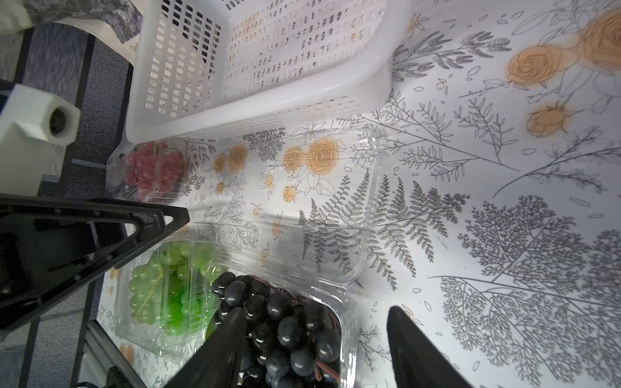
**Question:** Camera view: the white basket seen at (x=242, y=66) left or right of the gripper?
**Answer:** My answer: left.

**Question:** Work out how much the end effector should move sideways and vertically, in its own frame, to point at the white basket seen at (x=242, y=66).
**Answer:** The gripper should go 0.112 m left and 0.104 m up.

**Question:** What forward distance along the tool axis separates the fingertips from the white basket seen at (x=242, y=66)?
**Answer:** The white basket seen at (x=242, y=66): 0.320 m.

